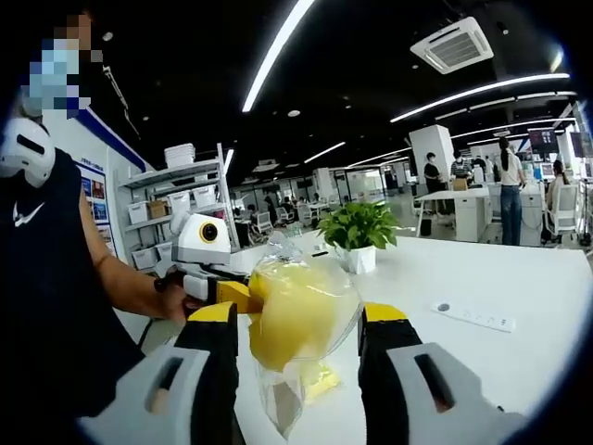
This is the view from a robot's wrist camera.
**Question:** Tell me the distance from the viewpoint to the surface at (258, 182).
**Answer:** 5.59 metres.

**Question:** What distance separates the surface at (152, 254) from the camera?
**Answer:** 1.88 metres.

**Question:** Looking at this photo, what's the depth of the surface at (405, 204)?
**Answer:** 4.79 metres.

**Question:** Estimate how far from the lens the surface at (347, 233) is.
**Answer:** 0.78 metres.

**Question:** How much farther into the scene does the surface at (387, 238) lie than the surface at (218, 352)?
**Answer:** 0.71 metres.

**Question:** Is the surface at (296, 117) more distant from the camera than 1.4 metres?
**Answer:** Yep.

